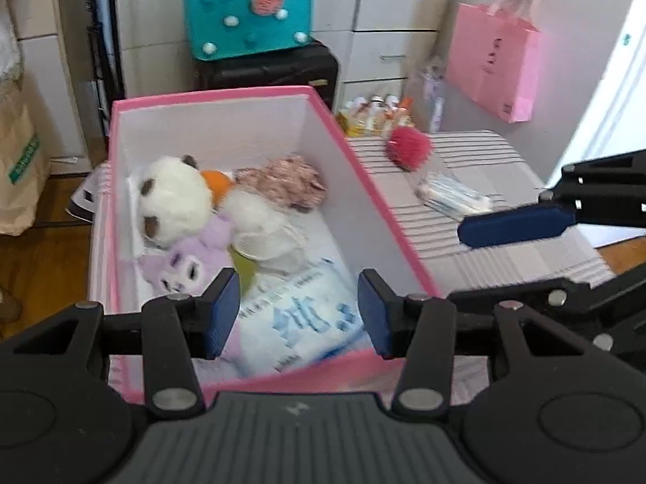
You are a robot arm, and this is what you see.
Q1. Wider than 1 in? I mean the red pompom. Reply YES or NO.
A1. YES.

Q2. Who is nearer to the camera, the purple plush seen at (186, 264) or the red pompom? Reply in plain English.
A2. In this photo, of the purple plush seen at (186, 264) and the red pompom, the one closer to the camera is the purple plush.

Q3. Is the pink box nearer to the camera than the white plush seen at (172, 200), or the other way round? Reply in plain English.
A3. The nearer to the camera, of the white plush seen at (172, 200) and the pink box, is the pink box.

